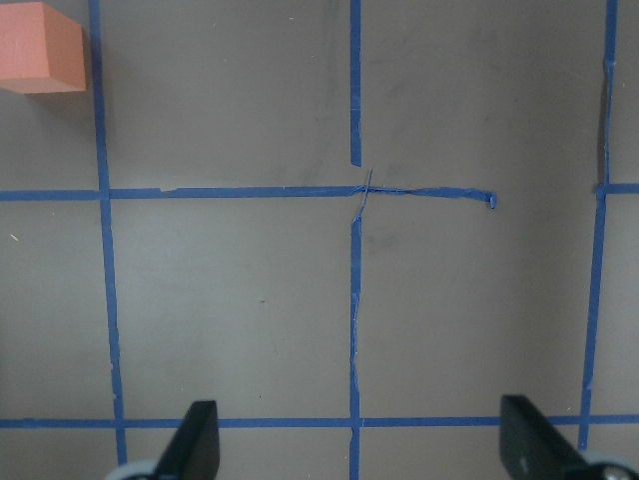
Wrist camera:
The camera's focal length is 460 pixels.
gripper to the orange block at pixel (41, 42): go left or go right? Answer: That's left.
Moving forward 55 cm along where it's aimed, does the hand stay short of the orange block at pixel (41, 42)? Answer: No
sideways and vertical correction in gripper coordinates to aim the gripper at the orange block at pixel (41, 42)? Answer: The gripper should go 24.0 cm left and 19.5 cm up.
